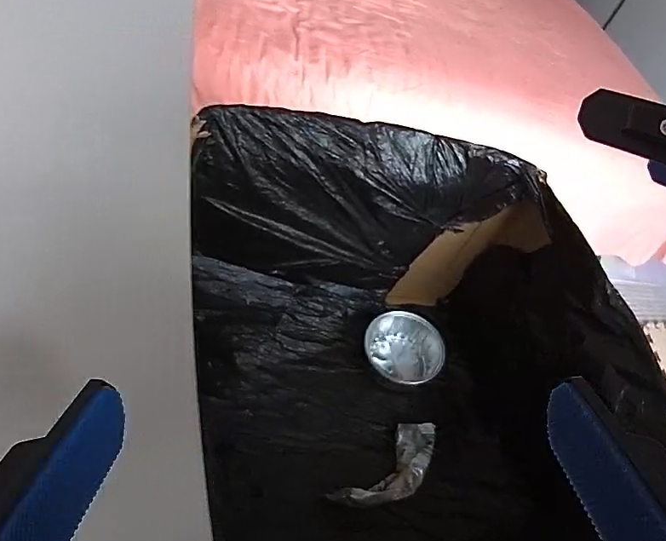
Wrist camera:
From the viewpoint of this shot, is the crumpled wrapper at pixel [417, 457] under 75 cm away? Answer yes or no.
Answer:
Yes.
I'd like the distance from the camera to the foil cup at pixel [405, 348]. Answer in cm.
Answer:
Looks like 52.1 cm.
Compute the norm of the vector from the crumpled wrapper at pixel [417, 457] to point [623, 399]. Answer in cm.
Answer:
19.1 cm
Work out how far the black-lined bin at pixel [320, 212] is from the camera's viewpoint. Answer in cm.
Answer:
Looks like 45.4 cm.
Find the depth of point [612, 46]. Answer in cm.
Answer:
Depth: 148.3 cm.
